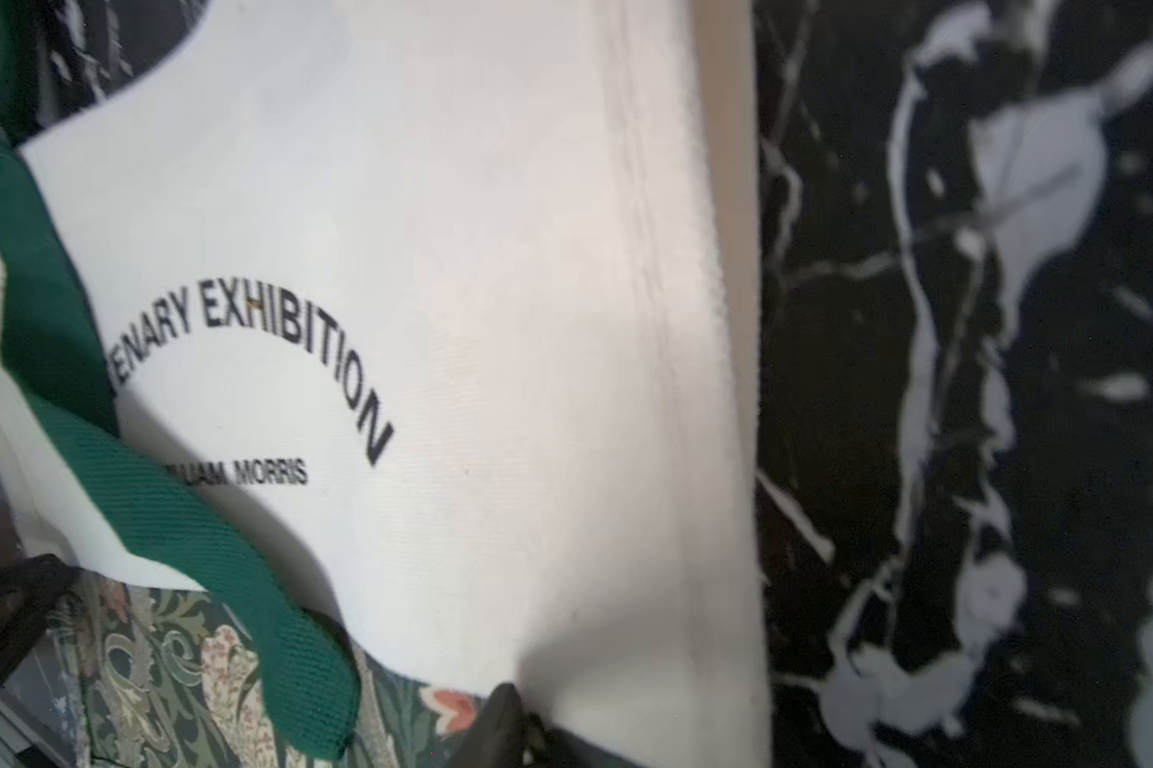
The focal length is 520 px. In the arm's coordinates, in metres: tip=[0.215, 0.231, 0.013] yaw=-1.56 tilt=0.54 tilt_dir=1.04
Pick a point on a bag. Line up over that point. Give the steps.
Bag: pixel (381, 216)
Spot straight below the gripper: (634, 707)
Offset right in the picture ≈ -0.044 m
Offset up in the picture ≈ 0.081 m
Picture right, in the arm's axes = (cos(yaw), sin(yaw)) = (cos(-1.56), sin(-1.56)) = (0.011, -1.000)
Picture up, in the arm's axes = (-sin(yaw), cos(yaw)) = (1.000, 0.011)
Move = offset right · picture right + offset up · picture up = -0.044 · (0.011, -1.000) + 0.081 · (1.000, 0.011) = (0.081, 0.045) m
New position = tip + move = (0.215, 0.231) + (0.081, 0.045) = (0.296, 0.276) m
Distance to move = √(0.081² + 0.045²) = 0.093 m
Lined up to begin with (within 0.02 m)? 0.093 ≥ 0.02, so no
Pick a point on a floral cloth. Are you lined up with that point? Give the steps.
Floral cloth: pixel (175, 735)
Spot straight below the gripper: (634, 707)
Offset right in the picture ≈ -0.205 m
Offset up in the picture ≈ -0.091 m
Picture right, in the arm's axes = (cos(yaw), sin(yaw)) = (cos(-1.56), sin(-1.56)) = (0.011, -1.000)
Picture up, in the arm's axes = (-sin(yaw), cos(yaw)) = (1.000, 0.011)
Move = offset right · picture right + offset up · picture up = -0.205 · (0.011, -1.000) + (-0.091) · (1.000, 0.011) = (-0.093, 0.204) m
New position = tip + move = (0.215, 0.231) + (-0.093, 0.204) = (0.122, 0.435) m
Distance to move = √((-0.093)² + 0.204²) = 0.224 m
Lined up (within 0.02 m)? 0.224 ≥ 0.02, so no
